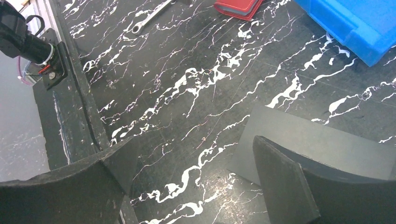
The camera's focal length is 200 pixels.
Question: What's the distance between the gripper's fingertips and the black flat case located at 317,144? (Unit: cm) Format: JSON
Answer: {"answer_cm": 17.0}

